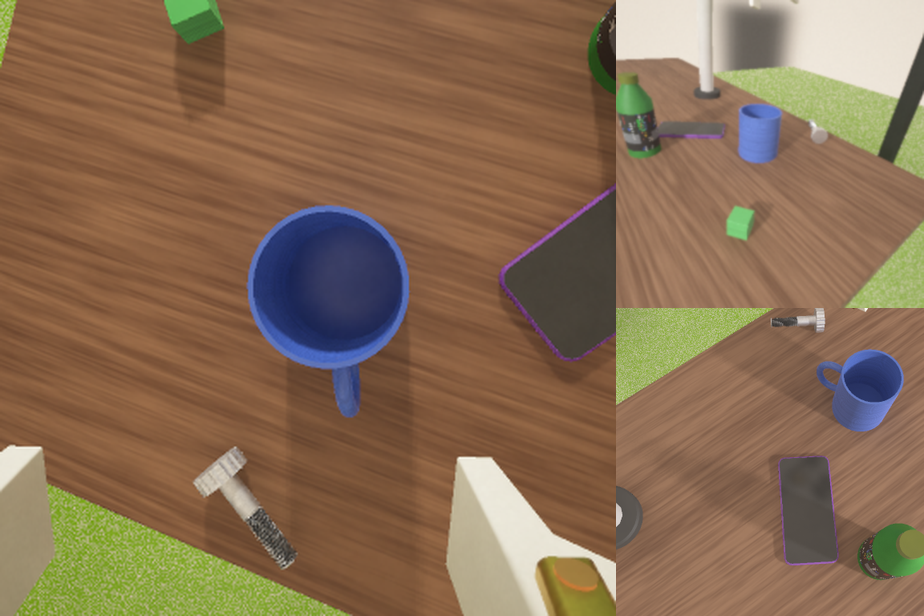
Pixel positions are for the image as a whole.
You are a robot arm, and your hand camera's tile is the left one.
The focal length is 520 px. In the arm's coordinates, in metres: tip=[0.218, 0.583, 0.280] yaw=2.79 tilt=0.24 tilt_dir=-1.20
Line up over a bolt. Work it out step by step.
Bolt: at (245, 503)
Spot straight below the gripper: (356, 330)
Offset right in the picture ≈ -0.072 m
Offset up in the picture ≈ -0.120 m
Picture right, in the arm's axes = (cos(yaw), sin(yaw)) = (cos(2.79), sin(2.79)) = (-0.939, 0.344)
Picture up, in the arm's axes = (-sin(yaw), cos(yaw)) = (-0.344, -0.939)
Move = offset right × picture right + offset up × picture up = -0.072 × (-0.939, 0.344) + (-0.120) × (-0.344, -0.939) = (0.109, 0.088) m
New position = tip + move = (0.218, 0.583) + (0.109, 0.088) = (0.327, 0.671) m
Length of the move = √(0.109² + 0.088²) = 0.140 m
Already lined up (within 0.02 m)? 0.140 ≥ 0.02, so no
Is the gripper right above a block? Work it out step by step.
Block: at (194, 18)
Spot straight below the gripper: (356, 330)
Offset right in the picture ≈ -0.110 m
Offset up in the picture ≈ 0.202 m
Picture right, in the arm's axes = (cos(yaw), sin(yaw)) = (cos(2.79), sin(2.79)) = (-0.939, 0.344)
Picture up, in the arm's axes = (-sin(yaw), cos(yaw)) = (-0.344, -0.939)
Move = offset right × picture right + offset up × picture up = -0.110 × (-0.939, 0.344) + 0.202 × (-0.344, -0.939) = (0.034, -0.228) m
New position = tip + move = (0.218, 0.583) + (0.034, -0.228) = (0.252, 0.355) m
Length of the move = √(0.034² + (-0.228)²) = 0.231 m
Lined up (within 0.02 m)? 0.231 ≥ 0.02, so no
